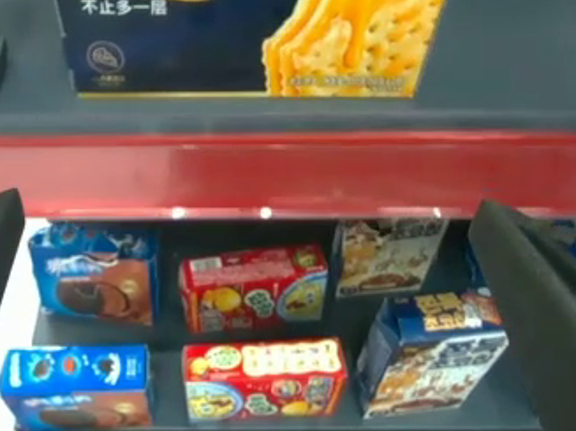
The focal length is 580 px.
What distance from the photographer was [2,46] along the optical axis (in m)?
0.257

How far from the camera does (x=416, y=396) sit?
0.533m

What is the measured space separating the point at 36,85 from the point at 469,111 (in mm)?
191

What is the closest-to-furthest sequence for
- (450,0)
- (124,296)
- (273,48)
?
(273,48) < (450,0) < (124,296)

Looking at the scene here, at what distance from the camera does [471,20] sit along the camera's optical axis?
0.323 meters

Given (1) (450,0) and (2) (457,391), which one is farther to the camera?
(2) (457,391)

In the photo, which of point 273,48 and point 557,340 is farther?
point 273,48

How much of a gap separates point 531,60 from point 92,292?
0.437m

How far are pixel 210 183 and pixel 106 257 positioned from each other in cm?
32.1

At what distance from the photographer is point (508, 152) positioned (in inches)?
10.51

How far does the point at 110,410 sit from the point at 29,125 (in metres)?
0.334

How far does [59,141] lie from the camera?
23.8cm

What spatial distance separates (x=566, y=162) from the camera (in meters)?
0.273

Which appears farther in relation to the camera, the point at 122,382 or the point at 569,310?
the point at 122,382

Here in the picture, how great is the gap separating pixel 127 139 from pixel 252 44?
0.065m

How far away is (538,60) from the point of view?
30.0cm

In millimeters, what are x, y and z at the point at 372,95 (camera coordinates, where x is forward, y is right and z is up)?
(266, 36, 52)

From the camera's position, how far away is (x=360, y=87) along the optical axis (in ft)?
0.856

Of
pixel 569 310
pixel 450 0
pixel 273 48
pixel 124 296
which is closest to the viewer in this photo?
pixel 569 310

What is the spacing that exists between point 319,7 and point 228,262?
35.7 centimetres

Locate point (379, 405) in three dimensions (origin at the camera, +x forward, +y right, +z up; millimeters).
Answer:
(538, 82, -174)

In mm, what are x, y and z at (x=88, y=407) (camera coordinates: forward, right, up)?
(481, -174, -169)

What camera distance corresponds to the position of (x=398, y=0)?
0.235m
